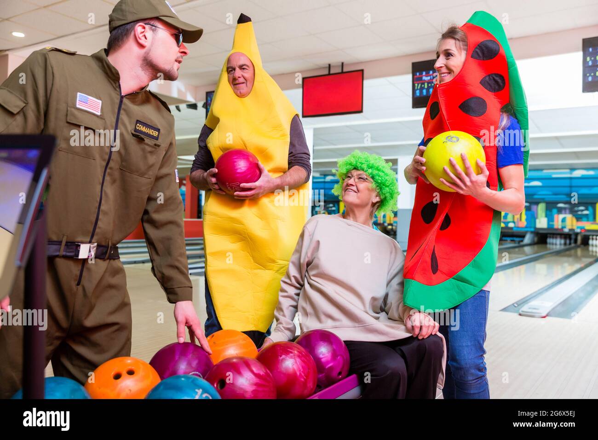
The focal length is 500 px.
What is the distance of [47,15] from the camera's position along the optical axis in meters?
4.92

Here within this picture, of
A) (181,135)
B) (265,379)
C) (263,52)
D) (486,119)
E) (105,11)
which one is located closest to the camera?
(265,379)

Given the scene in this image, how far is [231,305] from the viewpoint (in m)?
2.01

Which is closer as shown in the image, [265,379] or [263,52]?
[265,379]

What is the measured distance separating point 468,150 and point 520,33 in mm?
4387

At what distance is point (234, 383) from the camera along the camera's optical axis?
124 centimetres

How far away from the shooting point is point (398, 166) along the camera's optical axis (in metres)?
13.3

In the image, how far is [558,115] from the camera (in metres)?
8.20

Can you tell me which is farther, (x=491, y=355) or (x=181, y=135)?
(x=181, y=135)

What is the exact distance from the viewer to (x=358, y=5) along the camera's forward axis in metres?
4.52

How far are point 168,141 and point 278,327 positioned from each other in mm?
791

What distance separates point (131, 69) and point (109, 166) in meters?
0.29

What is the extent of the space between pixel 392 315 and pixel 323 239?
1.30 ft

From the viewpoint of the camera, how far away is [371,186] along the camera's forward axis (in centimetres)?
216

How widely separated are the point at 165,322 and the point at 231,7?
114 inches

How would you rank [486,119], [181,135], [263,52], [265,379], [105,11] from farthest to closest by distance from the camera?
[181,135] → [263,52] → [105,11] → [486,119] → [265,379]

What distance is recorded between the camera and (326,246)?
1.98 m

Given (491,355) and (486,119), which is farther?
(491,355)

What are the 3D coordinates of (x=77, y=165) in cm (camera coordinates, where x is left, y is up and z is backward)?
(58, 14, -132)

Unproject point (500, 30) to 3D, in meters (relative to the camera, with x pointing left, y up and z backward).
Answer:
(-0.67, 0.63, -1.67)

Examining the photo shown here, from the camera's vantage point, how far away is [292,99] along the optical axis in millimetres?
7711

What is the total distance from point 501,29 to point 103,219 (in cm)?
141

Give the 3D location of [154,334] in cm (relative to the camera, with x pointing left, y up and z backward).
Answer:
(110, -87, -379)
